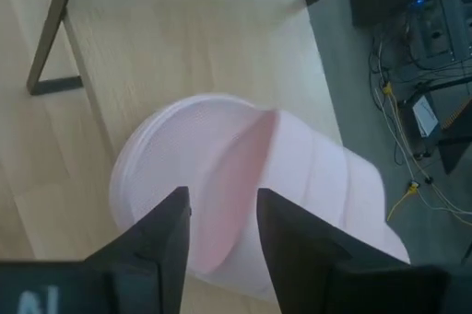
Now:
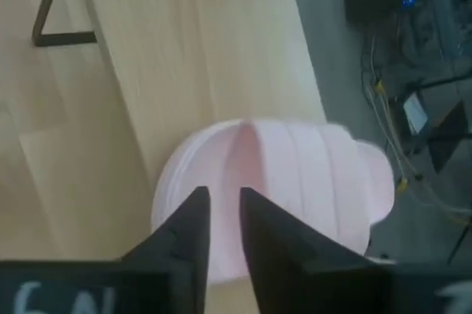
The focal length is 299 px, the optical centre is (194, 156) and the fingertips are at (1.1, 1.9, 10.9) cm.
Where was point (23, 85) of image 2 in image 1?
[18, 138]
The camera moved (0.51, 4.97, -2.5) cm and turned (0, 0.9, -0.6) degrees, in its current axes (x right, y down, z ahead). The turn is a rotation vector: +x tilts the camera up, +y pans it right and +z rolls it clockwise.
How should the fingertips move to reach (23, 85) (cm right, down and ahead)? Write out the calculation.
Same point in image 1: (18, 138)
Lens distortion: small
Without the rotation = (18, 138) rotated by (0, -0.9, 0.6) degrees = (12, 136)
Parallax in y = 136 - 85 = 51 px
Pixels from centre = 136 - 156 = -20 px
Depth = (focal length * move down - pixels from centre * move ahead) / parallax = (299 * 4.97 - (-20) * (-2.5)) / 51 = (1486.03 - 50) / 51 = 1436.03 / 51 = 28.2 cm
Right of the camera ≈ -16.3 cm
Down from the camera ≈ -6.8 cm
Offset = (right, down, depth) - fingertips = (-16.3, -6.8, 28.2) - (1.1, 1.9, 10.9) = (-17.4, -8.7, 17.3) cm
Would closing now pinch that exact spot? no
